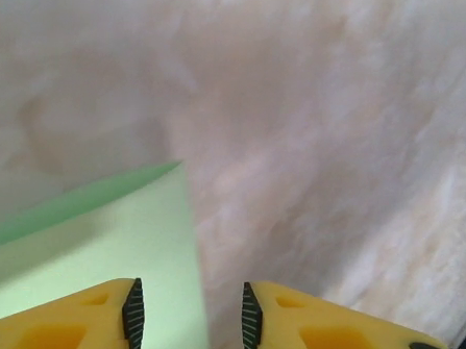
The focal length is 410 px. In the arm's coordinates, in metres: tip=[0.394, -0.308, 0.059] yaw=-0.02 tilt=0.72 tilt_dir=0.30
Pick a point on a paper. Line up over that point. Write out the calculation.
Paper: at (124, 225)
Where the gripper would land: (104, 236)
Offset right in the image ≈ 0.007 m
Offset up in the image ≈ 0.002 m
Image right, in the arm's axes = (cos(yaw), sin(yaw)) = (cos(-0.02), sin(-0.02)) = (1.000, -0.020)
Image up, in the arm's axes = (-sin(yaw), cos(yaw)) = (0.020, 1.000)
Move = offset right × image right + offset up × image up = 0.007 × (1.000, -0.020) + 0.002 × (0.020, 1.000) = (0.007, 0.002) m
New position = tip + move = (0.394, -0.308) + (0.007, 0.002) = (0.401, -0.306) m
Length of the move = √(0.007² + 0.002²) = 0.007 m
Lined up to begin with (within 0.02 m)? 0.007 < 0.02, so yes
